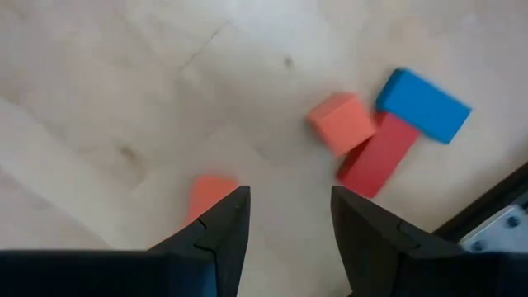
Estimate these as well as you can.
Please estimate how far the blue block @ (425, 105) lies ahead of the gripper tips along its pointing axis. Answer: Approx. 8 centimeters
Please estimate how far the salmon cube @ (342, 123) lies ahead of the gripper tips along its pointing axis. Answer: Approx. 6 centimeters
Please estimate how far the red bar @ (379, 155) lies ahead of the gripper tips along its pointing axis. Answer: Approx. 8 centimeters
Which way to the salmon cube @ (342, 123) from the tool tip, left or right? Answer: Right
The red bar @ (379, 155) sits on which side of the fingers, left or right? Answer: Right
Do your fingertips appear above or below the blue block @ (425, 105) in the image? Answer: Below
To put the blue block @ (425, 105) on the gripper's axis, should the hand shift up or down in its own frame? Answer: Up
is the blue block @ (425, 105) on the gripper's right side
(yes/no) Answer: Yes
